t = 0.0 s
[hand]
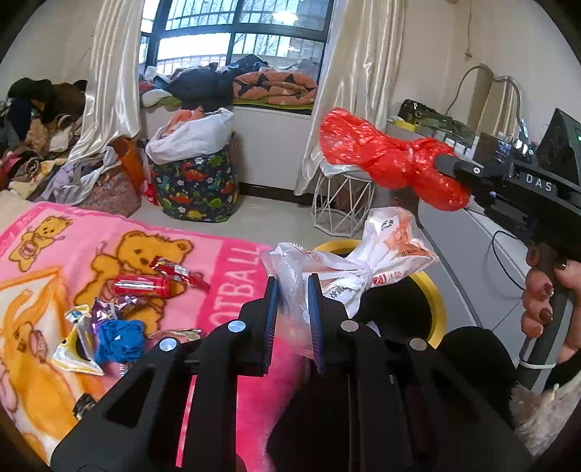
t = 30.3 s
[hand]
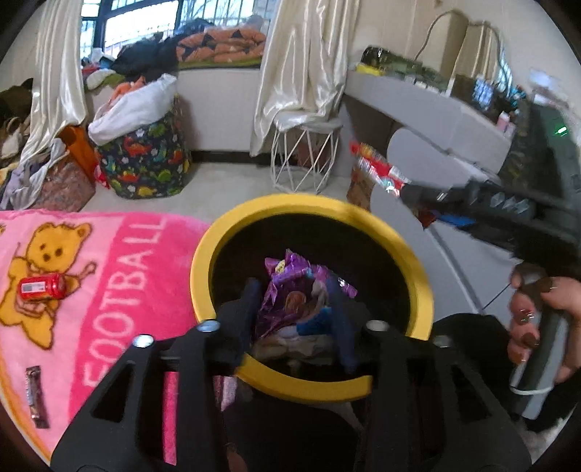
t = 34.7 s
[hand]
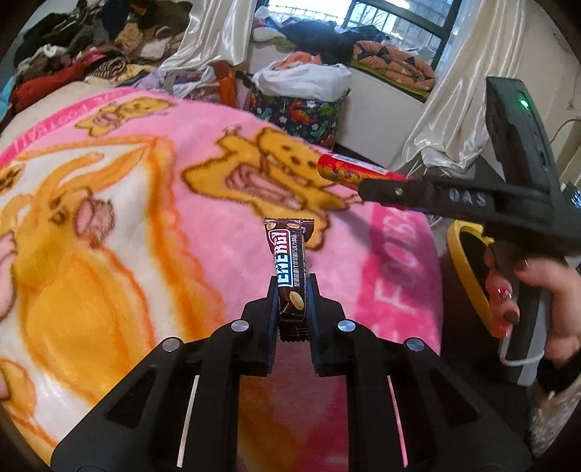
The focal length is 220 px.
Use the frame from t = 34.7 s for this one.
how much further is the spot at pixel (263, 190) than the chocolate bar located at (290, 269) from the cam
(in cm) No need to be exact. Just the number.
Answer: 13
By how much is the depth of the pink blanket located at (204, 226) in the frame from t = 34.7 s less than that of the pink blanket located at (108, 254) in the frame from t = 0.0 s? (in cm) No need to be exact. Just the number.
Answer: 11
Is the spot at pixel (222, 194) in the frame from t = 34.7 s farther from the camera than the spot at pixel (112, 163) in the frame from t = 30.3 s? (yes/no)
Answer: no
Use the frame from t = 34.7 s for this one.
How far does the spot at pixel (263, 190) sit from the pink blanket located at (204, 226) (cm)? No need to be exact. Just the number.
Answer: 9
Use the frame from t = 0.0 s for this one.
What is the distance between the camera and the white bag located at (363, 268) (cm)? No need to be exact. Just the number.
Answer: 14
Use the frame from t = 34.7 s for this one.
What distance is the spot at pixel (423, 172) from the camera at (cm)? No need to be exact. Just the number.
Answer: 107
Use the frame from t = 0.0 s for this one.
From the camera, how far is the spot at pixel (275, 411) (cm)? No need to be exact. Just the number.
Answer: 19
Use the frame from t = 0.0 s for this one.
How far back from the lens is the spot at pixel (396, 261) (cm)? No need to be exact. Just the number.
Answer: 16
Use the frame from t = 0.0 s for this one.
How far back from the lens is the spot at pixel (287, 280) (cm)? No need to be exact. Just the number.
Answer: 12
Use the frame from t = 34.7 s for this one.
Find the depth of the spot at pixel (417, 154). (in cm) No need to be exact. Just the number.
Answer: 110
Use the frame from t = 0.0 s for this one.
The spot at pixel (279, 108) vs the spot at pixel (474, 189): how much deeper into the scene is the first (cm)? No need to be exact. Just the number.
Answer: 112
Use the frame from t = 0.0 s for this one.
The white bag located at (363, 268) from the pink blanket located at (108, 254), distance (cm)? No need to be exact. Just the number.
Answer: 40
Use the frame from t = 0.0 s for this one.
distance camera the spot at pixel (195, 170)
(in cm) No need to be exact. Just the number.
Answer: 103
